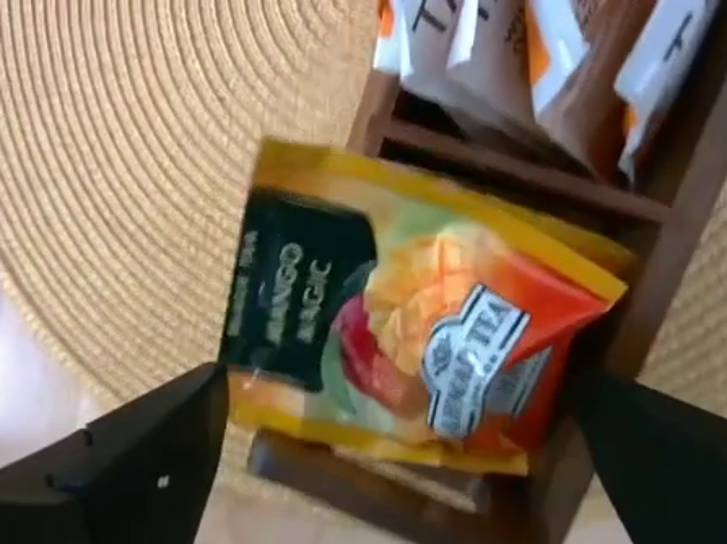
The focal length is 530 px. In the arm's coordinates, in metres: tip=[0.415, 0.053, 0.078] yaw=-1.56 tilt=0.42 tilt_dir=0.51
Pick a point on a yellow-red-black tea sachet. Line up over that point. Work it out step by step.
Yellow-red-black tea sachet: at (405, 327)
Where the gripper would land: (409, 389)
Offset right in the image ≈ 0.000 m
Offset up in the image ≈ 0.013 m
Image right, in the arm's axes = (cos(yaw), sin(yaw)) = (cos(-1.56), sin(-1.56)) = (0.011, -1.000)
Image up, in the arm's axes = (-sin(yaw), cos(yaw)) = (1.000, 0.011)
Move = offset right × image right + offset up × image up = 0.000 × (0.011, -1.000) + 0.013 × (1.000, 0.011) = (0.013, 0.000) m
Target = tip + move = (0.415, 0.053) + (0.013, 0.000) = (0.428, 0.053) m
Length of the move = √(0.013² + 0.000²) = 0.013 m
Lined up already (within 0.02 m)? 0.013 < 0.02, so yes
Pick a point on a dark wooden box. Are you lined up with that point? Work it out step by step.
Dark wooden box: at (682, 195)
Where the gripper would land: (409, 389)
Offset right in the image ≈ 0.053 m
Offset up in the image ≈ 0.038 m
Image right, in the arm's axes = (cos(yaw), sin(yaw)) = (cos(-1.56), sin(-1.56)) = (0.011, -1.000)
Image up, in the arm's axes = (-sin(yaw), cos(yaw)) = (1.000, 0.011)
Move = offset right × image right + offset up × image up = 0.053 × (0.011, -1.000) + 0.038 × (1.000, 0.011) = (0.039, -0.053) m
Target = tip + move = (0.415, 0.053) + (0.039, -0.053) = (0.454, 0.000) m
Length of the move = √(0.039² + (-0.053)²) = 0.066 m
Lined up (within 0.02 m)? 0.066 ≥ 0.02, so no
